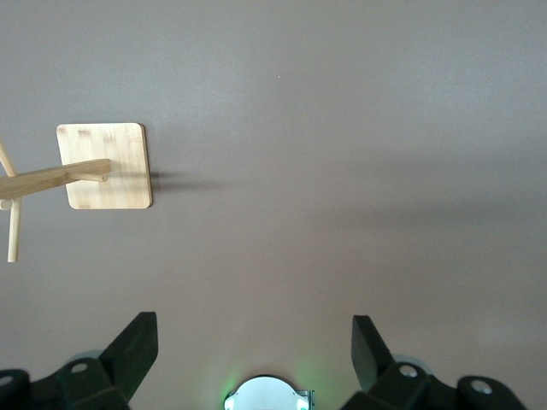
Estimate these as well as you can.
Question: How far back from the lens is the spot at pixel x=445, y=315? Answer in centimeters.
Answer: 67.9 cm

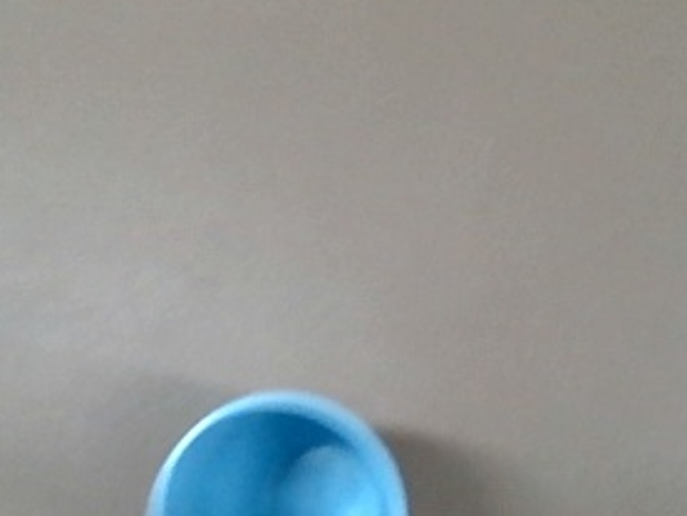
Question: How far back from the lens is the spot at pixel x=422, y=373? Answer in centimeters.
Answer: 38.7 cm

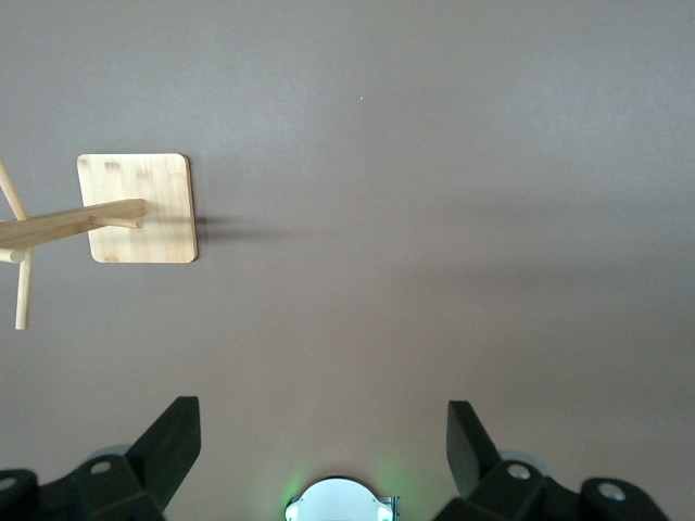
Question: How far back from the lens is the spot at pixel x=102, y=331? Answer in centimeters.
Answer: 68.1 cm

